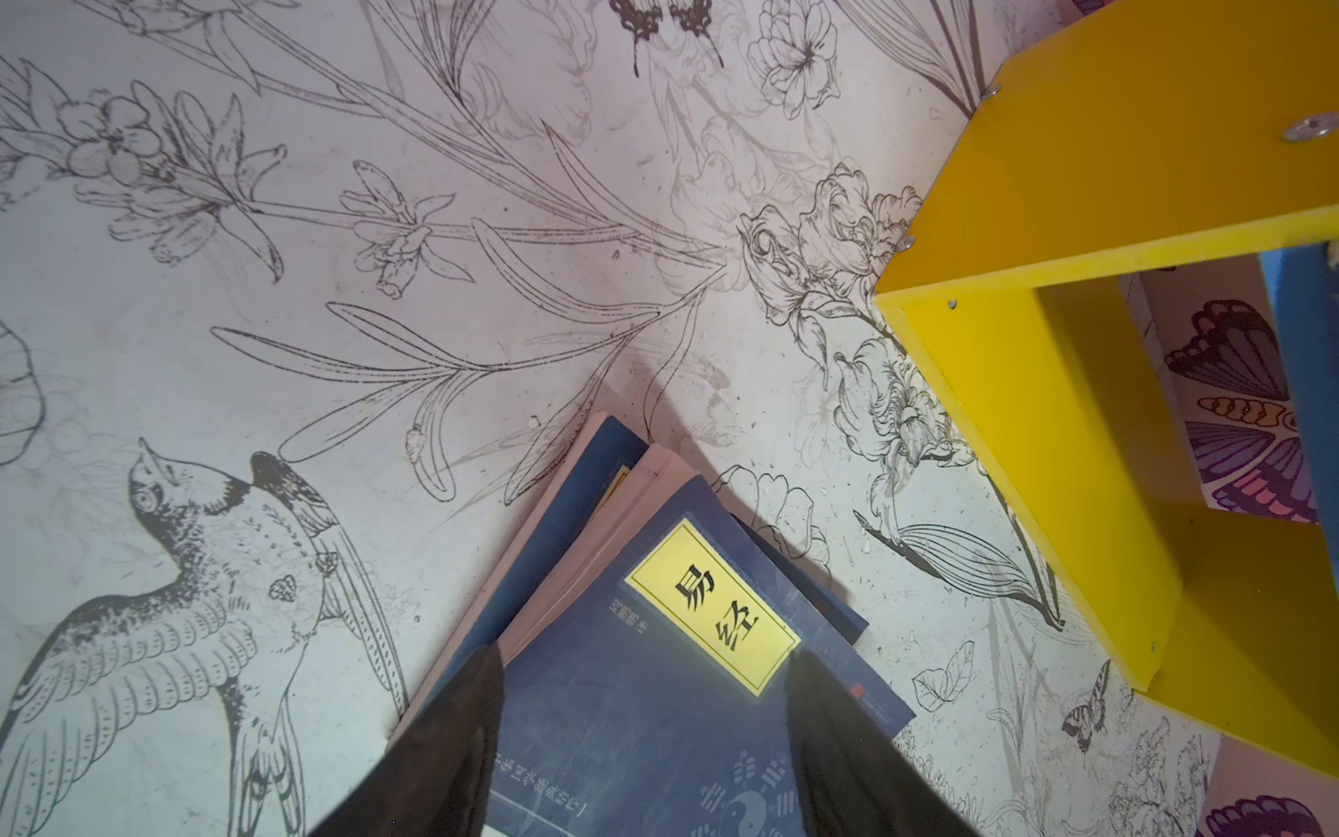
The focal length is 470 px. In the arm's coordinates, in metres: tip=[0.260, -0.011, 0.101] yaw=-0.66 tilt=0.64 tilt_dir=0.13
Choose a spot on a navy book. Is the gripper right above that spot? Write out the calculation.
Navy book: pixel (644, 742)
Going straight down, the gripper lands at: (531, 560)
Gap right in the image ≈ 0.042 m
Gap up in the image ≈ -0.070 m
Image right, in the arm's axes = (cos(yaw), sin(yaw)) = (cos(-0.66), sin(-0.66)) = (0.790, -0.613)
Image up, in the arm's axes = (-sin(yaw), cos(yaw)) = (0.613, 0.790)
Move = gap right · image right + gap up · image up = 0.042 · (0.790, -0.613) + (-0.070) · (0.613, 0.790) = (-0.010, -0.081) m
New position = tip + move = (0.260, -0.011) + (-0.010, -0.081) = (0.250, -0.092) m
Length of the move = √((-0.010)² + (-0.081)²) = 0.082 m
Lined up (within 0.02 m)? 0.082 ≥ 0.02, so no
